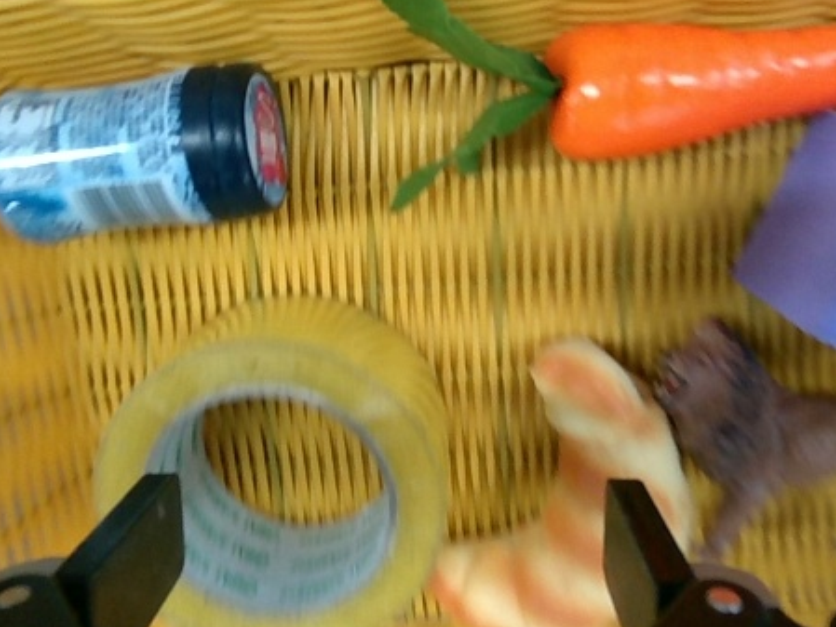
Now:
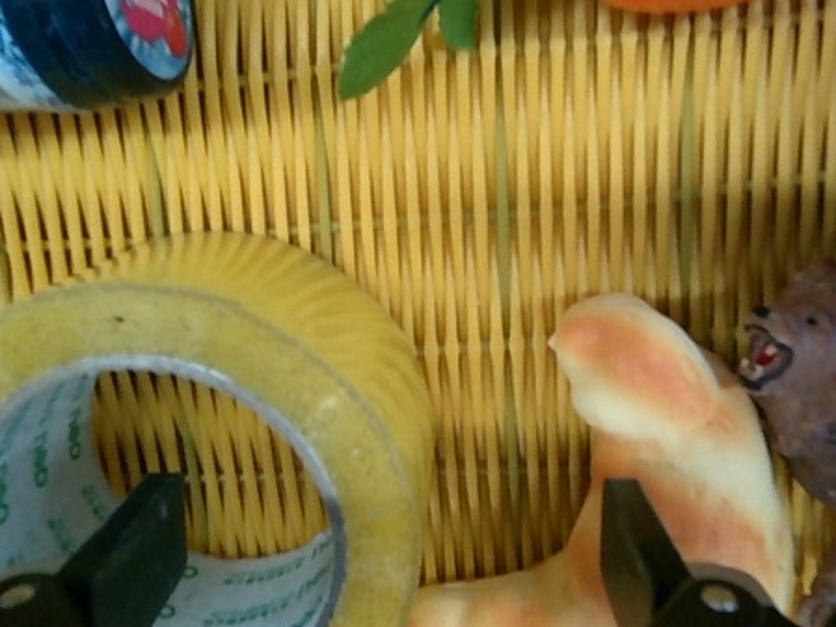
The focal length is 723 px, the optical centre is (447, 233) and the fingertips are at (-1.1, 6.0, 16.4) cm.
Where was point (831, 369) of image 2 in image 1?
[712, 393]
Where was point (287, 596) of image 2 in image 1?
[348, 548]
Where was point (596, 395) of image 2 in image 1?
[561, 410]
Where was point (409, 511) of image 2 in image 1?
[439, 488]
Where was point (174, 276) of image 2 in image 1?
[283, 333]
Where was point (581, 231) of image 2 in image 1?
[552, 294]
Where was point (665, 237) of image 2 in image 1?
[609, 298]
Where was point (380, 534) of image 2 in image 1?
[420, 503]
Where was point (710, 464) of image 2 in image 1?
[637, 457]
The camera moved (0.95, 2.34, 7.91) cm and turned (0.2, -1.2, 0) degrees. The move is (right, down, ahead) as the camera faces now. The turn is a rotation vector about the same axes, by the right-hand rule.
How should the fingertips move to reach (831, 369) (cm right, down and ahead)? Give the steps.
Same point in image 1: (712, 393)
Lens distortion: small
With the camera's turn undone = (712, 393) rotated by (-0.2, 1.2, 0) degrees = (730, 397)
Disparity in x = 730 − 831 = -101 px
Pixels from centre = 730 − 447 = 283 px
Depth = (focal length × move right − pixels from centre × move ahead) ÷ disparity = (723 × 0.95 − 283 × 7.91) ÷ (-101) = (686.85 − 2238.53) ÷ (-101) = -1551.68 ÷ (-101) = 15.4 cm
Right of the camera = (x − centre x) × depth ÷ focal length = (831 − 447) × 15.4 ÷ 723 = 8.2 cm
Down from the camera = (y − centre y) × depth ÷ focal length = (369 − 233) × 15.4 ÷ 723 = 2.9 cm
Offset = (right, down, depth) − fingertips = (8.2, 2.9, 15.4) − (-1.1, 6.0, 16.4) = (9.3, -3.1, -1.0) cm
Between the fingers? no
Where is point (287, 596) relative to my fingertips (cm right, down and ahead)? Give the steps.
Same point in image 1: (348, 548)
Lens distortion: small
With the camera's turn undone = (348, 548) rotated by (-0.2, 1.2, 0) degrees = (363, 550)
Disparity in x = 363 − 287 = 76 px
Pixels from centre = 363 − 447 = -84 px
Depth = (focal length × move right − pixels from centre × move ahead) ÷ disparity = (723 × 0.95 − (-84) × 7.91) ÷ 76 = (686.85 − (-664.44)) ÷ 76 = 1351.29 ÷ 76 = 17.8 cm
Right of the camera = (x − centre x) × depth ÷ focal length = (287 − 447) × 17.8 ÷ 723 = -3.9 cm
Down from the camera = (y − centre y) × depth ÷ focal length = (596 − 233) × 17.8 ÷ 723 = 8.9 cm
Offset = (right, down, depth) − fingertips = (-3.9, 8.9, 17.8) − (-1.1, 6.0, 16.4) = (-2.8, 2.9, 1.4) cm
Between the fingers? no
